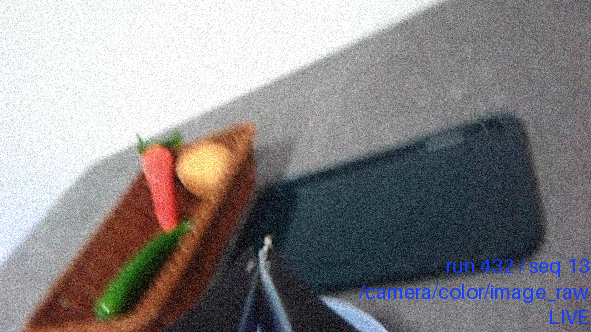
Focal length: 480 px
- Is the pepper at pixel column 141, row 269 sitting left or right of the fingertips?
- left
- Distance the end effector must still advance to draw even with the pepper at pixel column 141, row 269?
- ~12.8 in
